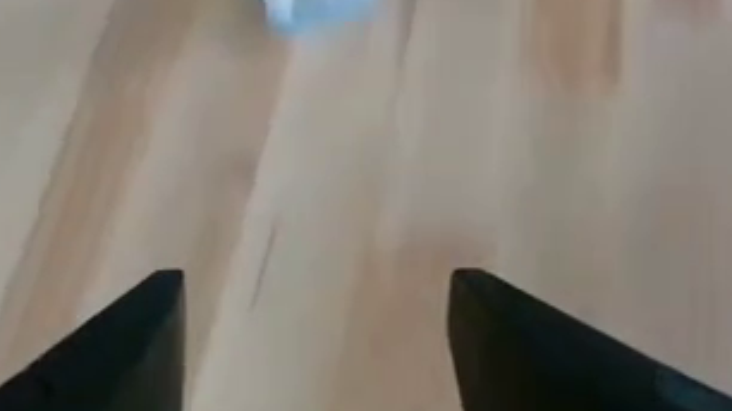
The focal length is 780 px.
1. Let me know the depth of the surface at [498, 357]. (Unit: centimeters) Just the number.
9.3
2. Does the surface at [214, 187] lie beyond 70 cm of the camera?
no
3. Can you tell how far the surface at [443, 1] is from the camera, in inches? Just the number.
13.7
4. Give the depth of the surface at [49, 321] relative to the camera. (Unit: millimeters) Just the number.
262
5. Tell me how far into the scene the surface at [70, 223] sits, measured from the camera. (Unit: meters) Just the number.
0.278
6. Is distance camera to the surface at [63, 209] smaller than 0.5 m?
yes
